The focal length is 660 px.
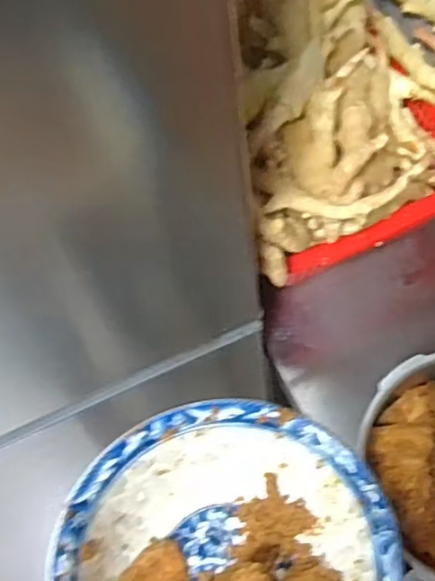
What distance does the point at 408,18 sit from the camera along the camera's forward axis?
741 mm

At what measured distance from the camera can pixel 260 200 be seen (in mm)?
572

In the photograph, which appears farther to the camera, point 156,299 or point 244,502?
point 156,299

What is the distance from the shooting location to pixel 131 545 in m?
0.425

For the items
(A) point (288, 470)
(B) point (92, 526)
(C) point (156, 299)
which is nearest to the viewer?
(B) point (92, 526)

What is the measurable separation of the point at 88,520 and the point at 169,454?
66 millimetres

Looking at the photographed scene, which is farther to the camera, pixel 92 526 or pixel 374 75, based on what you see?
pixel 374 75

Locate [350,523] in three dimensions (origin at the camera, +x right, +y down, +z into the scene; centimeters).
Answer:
(8.9, 15.8, 42.1)

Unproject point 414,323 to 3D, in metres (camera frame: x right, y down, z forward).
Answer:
(0.209, 0.034, 0.678)

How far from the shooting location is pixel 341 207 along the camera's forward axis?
0.545 m

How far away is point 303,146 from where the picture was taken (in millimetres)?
589

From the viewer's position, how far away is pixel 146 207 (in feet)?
4.107

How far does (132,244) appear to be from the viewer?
4.176 feet

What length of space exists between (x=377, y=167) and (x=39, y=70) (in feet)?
2.199

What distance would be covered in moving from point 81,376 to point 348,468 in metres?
0.975

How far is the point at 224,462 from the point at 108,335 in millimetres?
905

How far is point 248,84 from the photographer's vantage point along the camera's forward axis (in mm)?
599

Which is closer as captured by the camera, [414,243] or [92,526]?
[92,526]

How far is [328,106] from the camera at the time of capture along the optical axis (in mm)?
591

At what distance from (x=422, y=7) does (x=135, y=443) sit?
0.554 meters

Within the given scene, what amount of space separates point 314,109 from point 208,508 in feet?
1.155

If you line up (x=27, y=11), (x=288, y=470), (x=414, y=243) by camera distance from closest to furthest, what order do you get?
(x=288, y=470)
(x=414, y=243)
(x=27, y=11)

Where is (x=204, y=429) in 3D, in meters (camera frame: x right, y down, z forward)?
(-0.009, 0.094, 0.438)
